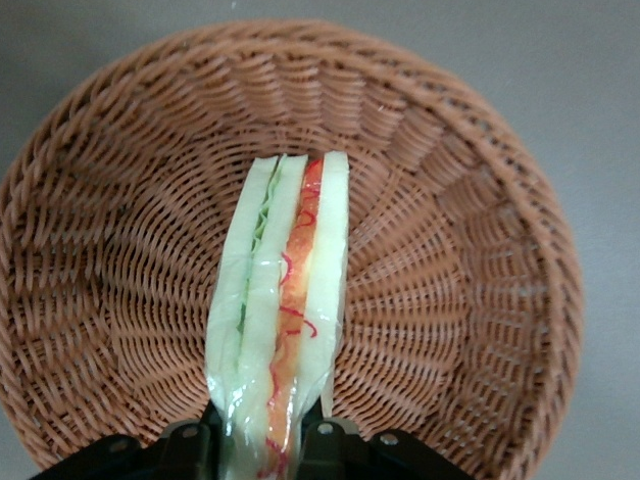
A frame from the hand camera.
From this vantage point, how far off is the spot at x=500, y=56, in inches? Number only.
8.5

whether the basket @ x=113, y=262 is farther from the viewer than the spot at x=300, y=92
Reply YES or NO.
YES.

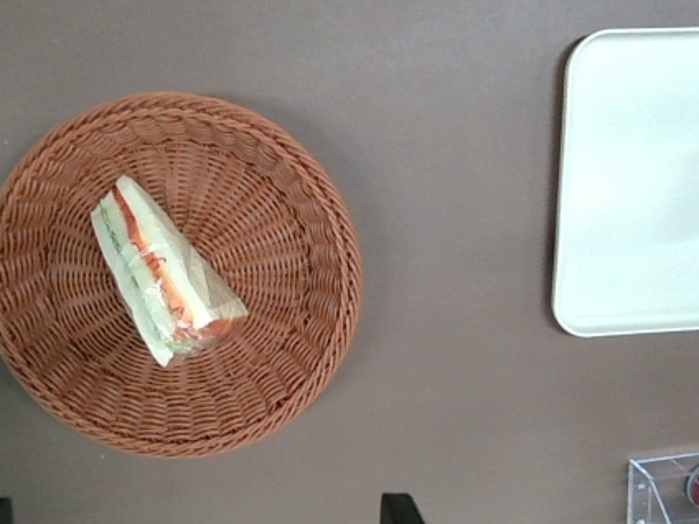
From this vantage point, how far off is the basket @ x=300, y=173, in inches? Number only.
18.7

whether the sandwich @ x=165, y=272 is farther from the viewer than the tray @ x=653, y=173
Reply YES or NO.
NO.

